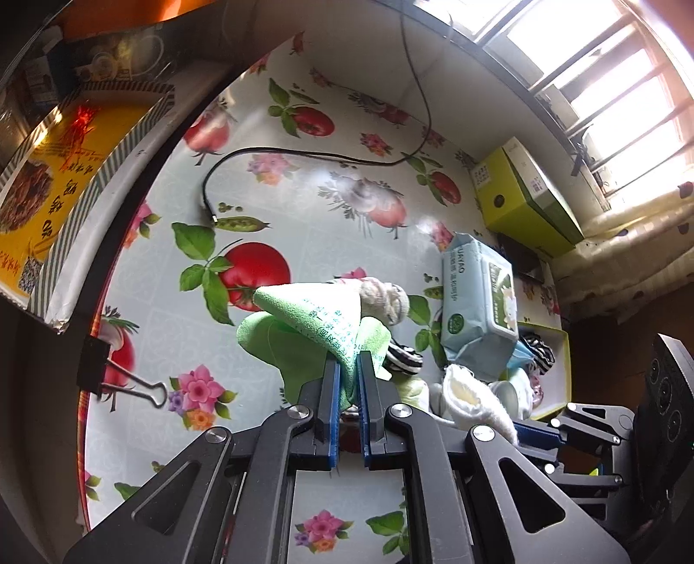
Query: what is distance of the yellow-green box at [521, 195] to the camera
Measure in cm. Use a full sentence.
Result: The camera is separated from the yellow-green box at [521, 195] by 35.7 cm.
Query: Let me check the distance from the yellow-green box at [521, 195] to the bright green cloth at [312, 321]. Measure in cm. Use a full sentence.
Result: The yellow-green box at [521, 195] and the bright green cloth at [312, 321] are 42.8 cm apart.
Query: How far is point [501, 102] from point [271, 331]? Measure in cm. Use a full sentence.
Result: The Euclidean distance from point [501, 102] to point [271, 331] measures 54.1 cm.
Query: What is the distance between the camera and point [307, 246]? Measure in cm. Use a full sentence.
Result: Point [307, 246] sits 26.8 cm from the camera.
